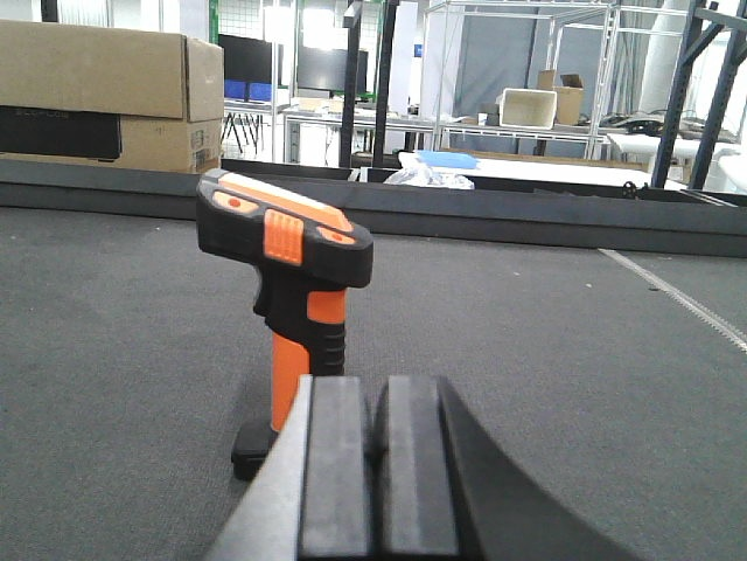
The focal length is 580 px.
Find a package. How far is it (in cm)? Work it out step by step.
Position in the image: (95, 96)
Opposite edges: (104, 166), (114, 30)
Size in the image = sqrt((114 - 104)**2 + (166 - 30)**2) = 136 px
Actual size ~ 21.9 cm
Depth = focal length * actual size / size in the image = 580 * 21.9 / 136 = 93.4 cm
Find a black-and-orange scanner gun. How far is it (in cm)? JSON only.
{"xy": [309, 254], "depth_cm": 30.8}
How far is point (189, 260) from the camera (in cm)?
76.3
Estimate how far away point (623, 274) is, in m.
0.843
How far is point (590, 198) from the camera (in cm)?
98.1
